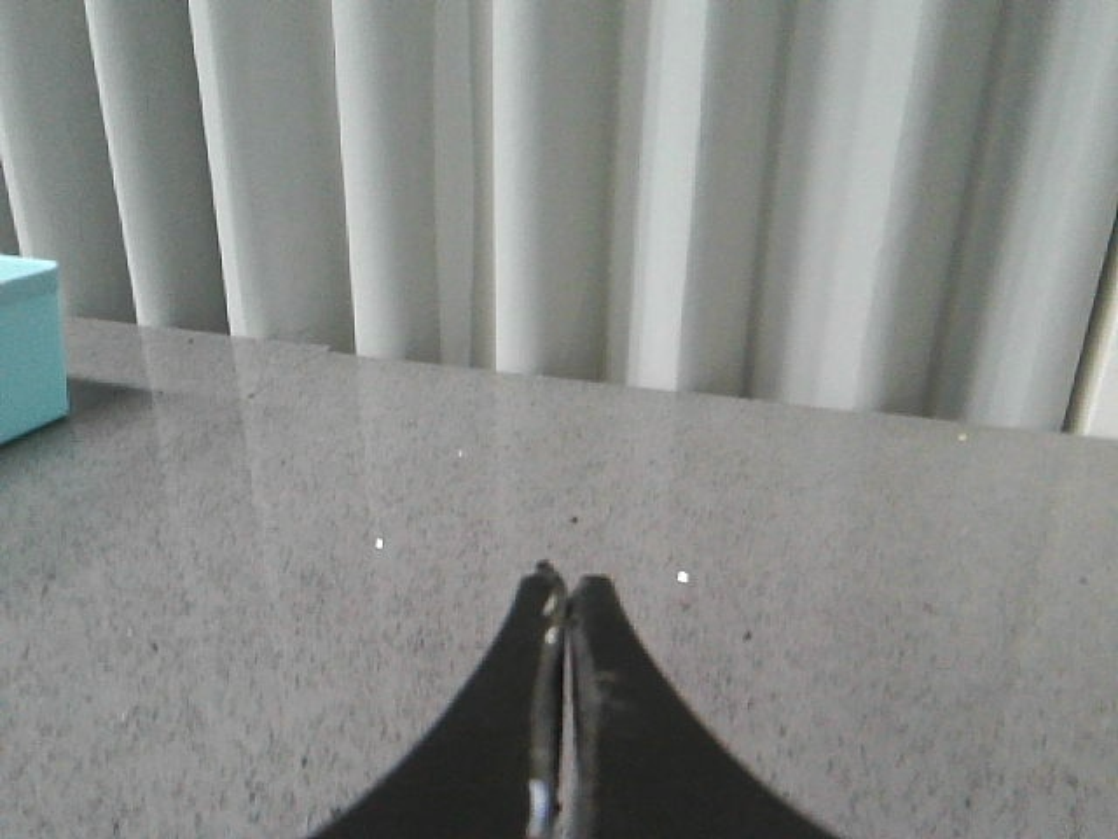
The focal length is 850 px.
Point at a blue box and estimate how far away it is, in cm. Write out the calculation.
Location: (32, 362)
Endpoints: (34, 259), (34, 427)
Apparent size = 427 - 259 = 168 px
Actual size ≈ 10.7 cm
Distance from the camera = focal length * actual size / apparent size = 850 * 10.7 / 168 = 54.1 cm
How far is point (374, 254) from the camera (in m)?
0.670
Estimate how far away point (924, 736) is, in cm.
32.5
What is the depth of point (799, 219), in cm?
61.0
